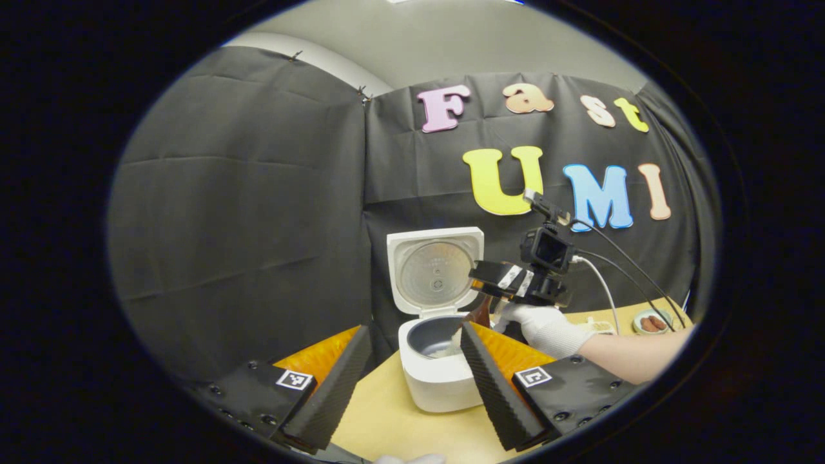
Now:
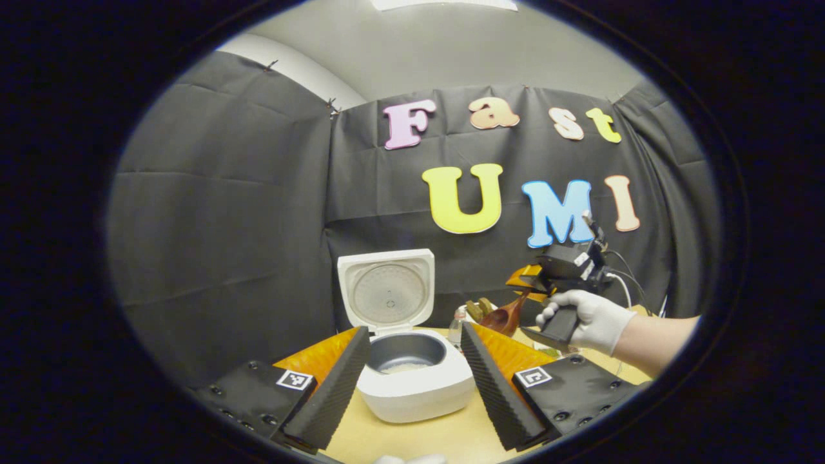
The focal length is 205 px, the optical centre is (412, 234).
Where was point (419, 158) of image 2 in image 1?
[458, 141]
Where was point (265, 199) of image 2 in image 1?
[303, 182]
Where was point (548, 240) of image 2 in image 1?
[589, 224]
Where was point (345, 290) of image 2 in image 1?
[393, 269]
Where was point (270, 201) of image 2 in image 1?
[308, 183]
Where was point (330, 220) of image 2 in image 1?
[369, 202]
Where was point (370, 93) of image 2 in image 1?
[397, 83]
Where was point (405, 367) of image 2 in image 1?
[448, 351]
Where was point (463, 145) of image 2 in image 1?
[501, 128]
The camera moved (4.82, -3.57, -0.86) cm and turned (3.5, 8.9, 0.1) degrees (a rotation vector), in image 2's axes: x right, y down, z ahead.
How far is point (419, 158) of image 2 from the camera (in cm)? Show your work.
In image 1: (458, 141)
Lens distortion: too large to triangulate
Depth ≈ 93.2 cm
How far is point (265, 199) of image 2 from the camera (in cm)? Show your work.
In image 1: (303, 182)
Lens distortion: too large to triangulate
Depth ≈ 66.5 cm
